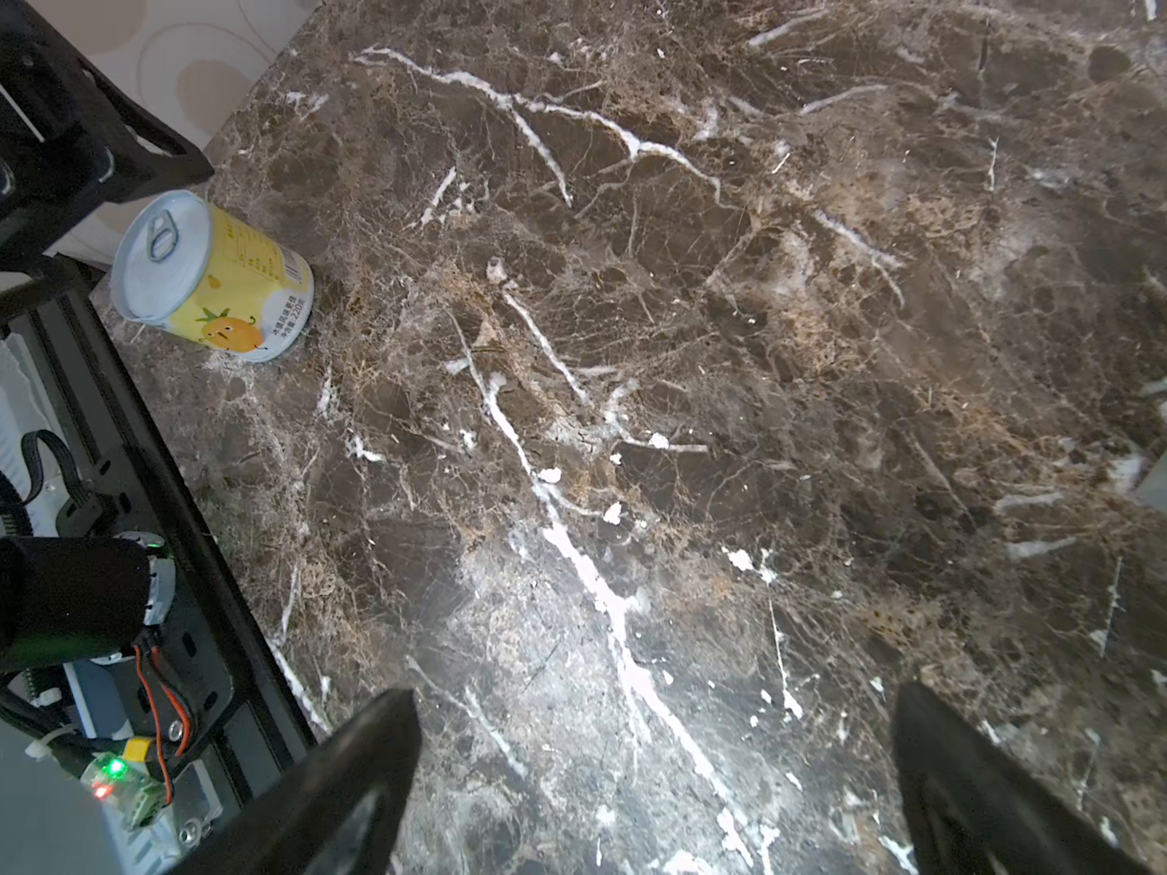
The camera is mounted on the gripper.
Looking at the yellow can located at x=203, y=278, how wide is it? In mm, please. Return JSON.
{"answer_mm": 69}
